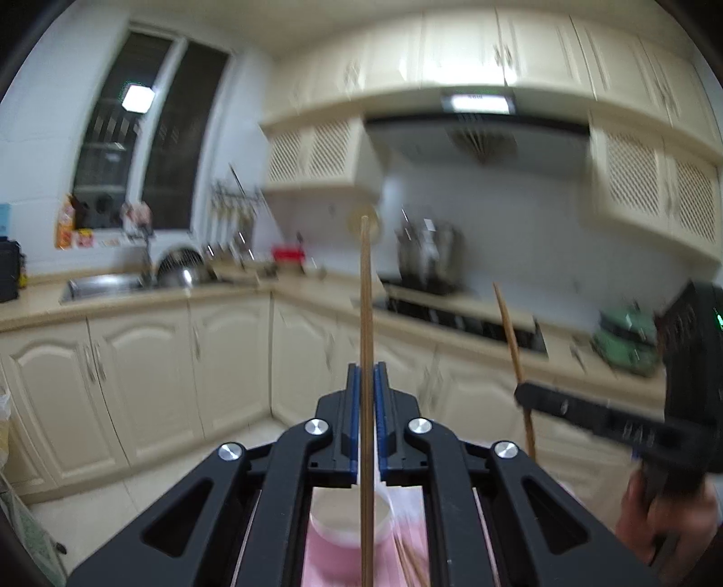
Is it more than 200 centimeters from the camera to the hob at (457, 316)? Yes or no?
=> no
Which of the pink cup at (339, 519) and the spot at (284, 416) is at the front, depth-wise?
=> pink cup at (339, 519)
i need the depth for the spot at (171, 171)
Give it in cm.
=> 118.8
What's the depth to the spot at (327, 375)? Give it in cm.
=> 114.1
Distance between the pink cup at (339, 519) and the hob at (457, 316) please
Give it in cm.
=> 82.5
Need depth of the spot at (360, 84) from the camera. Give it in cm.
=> 105.0
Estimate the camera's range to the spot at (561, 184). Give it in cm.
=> 100.8
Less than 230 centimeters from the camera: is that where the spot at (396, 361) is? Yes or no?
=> yes
